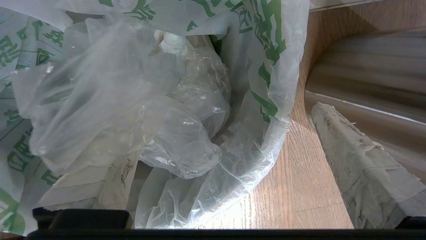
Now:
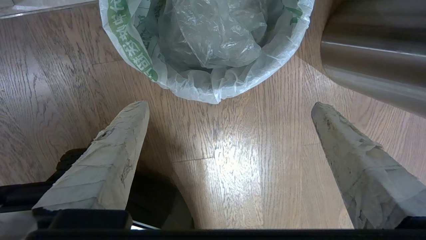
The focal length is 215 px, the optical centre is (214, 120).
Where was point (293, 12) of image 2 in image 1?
[262, 104]
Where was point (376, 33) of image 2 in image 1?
[371, 93]
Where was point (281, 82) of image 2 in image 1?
hidden
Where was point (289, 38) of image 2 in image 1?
[259, 147]
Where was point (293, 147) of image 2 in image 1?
[283, 215]
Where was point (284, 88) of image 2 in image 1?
hidden
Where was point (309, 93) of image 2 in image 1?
[296, 152]
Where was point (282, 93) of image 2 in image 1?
hidden
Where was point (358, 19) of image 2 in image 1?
[346, 73]
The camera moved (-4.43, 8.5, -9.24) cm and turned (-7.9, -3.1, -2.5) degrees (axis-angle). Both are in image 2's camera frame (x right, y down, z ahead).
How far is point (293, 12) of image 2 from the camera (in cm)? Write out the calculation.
Match in image 1: (262, 104)
Lens distortion: small
Corrected for the turn = (262, 104) rotated by (7.9, 3.1, 2.5) degrees = (277, 76)
Parallax in y = 76 - 12 = 64 px
Pixels from centre = 76 - 120 = -44 px
Depth = (focal length × move down - pixels from centre × move ahead) / parallax = (215 × 8.5 - (-44) × (-9.24)) / 64 = (1827.5 - 406.56) / 64 = 1420.94 / 64 = 22.2 cm
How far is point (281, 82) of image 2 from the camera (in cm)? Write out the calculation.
Match in image 1: hidden, so can't triangulate
Estimated depth ≈ 55.0 cm
